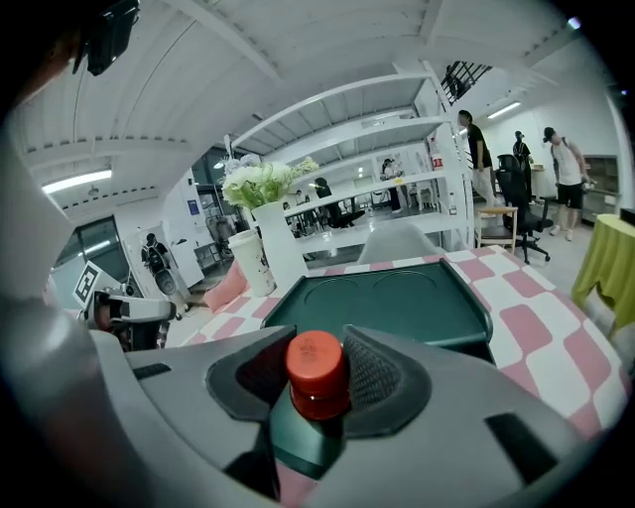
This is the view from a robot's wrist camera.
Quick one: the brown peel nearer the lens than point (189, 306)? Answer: I don't see any brown peel in this image.
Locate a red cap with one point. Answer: (318, 369)
